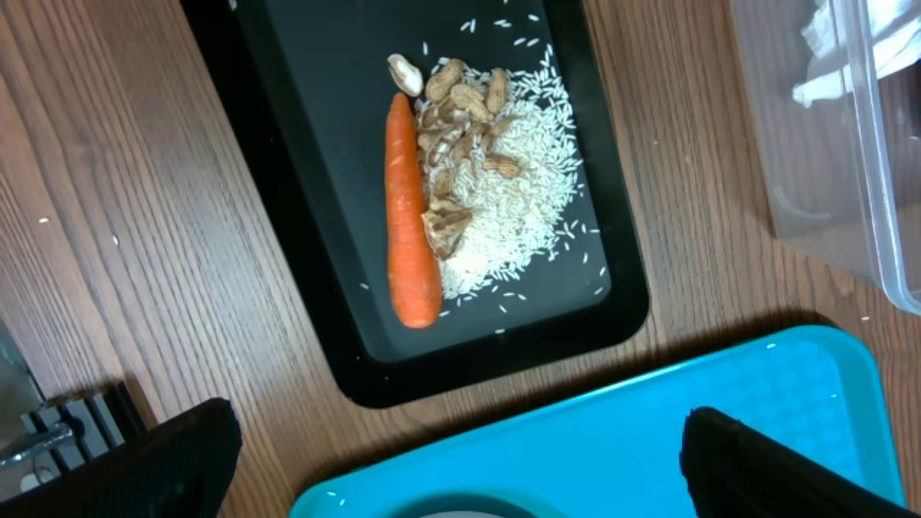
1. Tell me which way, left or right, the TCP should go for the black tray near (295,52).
Left.
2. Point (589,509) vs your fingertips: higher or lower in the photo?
Lower.
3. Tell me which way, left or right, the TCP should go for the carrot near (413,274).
Left.
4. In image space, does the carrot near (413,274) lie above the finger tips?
Yes.
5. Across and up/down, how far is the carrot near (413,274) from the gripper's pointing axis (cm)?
Left by 2.8 cm, down by 5.3 cm.
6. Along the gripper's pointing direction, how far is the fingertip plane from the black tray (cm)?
22.1 cm.
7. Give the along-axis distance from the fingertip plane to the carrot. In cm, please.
16.6 cm.
